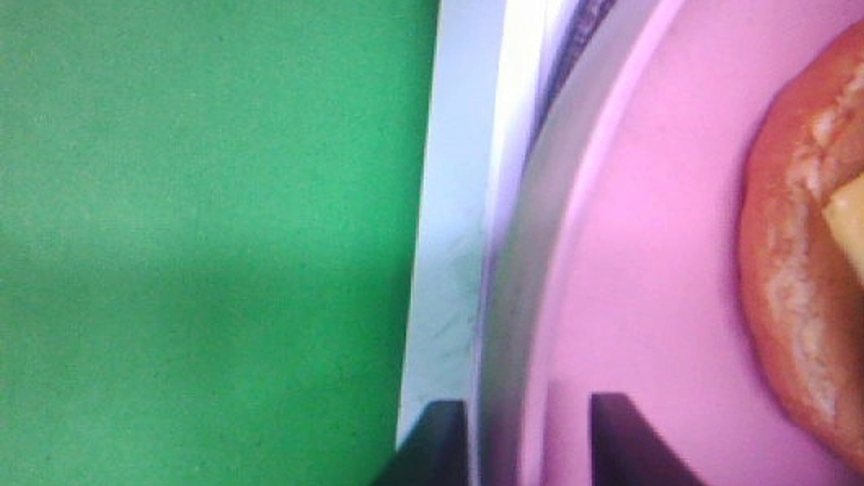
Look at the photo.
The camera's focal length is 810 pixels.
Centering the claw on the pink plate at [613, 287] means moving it 0.02 metres to the right and 0.01 metres up.
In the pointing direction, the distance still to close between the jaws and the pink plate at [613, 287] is 0.04 metres.
